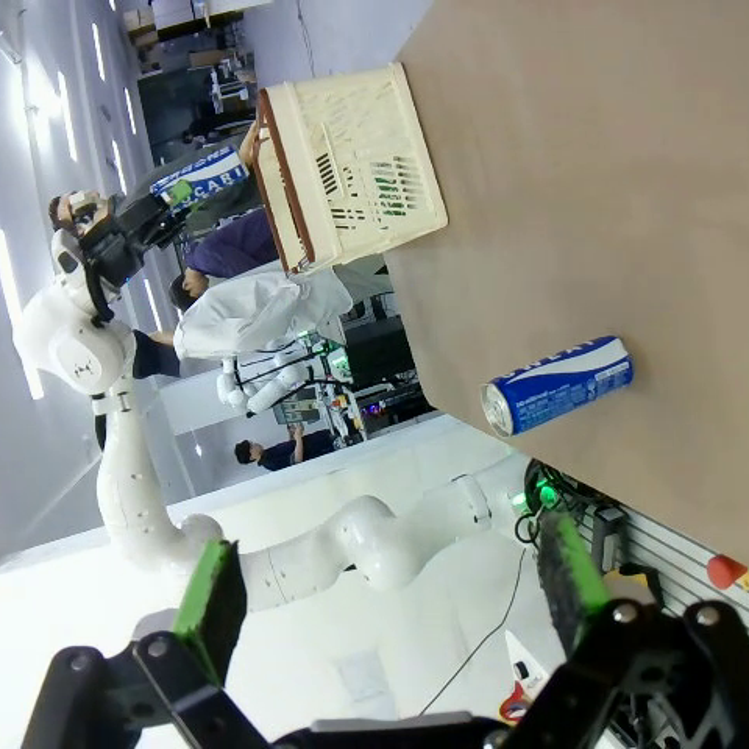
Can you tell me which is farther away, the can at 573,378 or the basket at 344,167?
the basket
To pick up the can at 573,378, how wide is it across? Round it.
around 2 inches
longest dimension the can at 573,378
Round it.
around 5 inches
